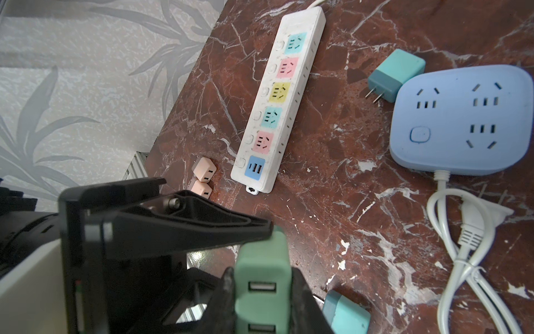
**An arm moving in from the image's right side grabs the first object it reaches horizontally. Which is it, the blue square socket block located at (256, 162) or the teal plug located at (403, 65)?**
the teal plug

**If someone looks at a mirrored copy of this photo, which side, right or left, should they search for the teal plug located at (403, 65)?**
left

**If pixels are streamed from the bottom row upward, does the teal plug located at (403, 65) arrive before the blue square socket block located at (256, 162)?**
no

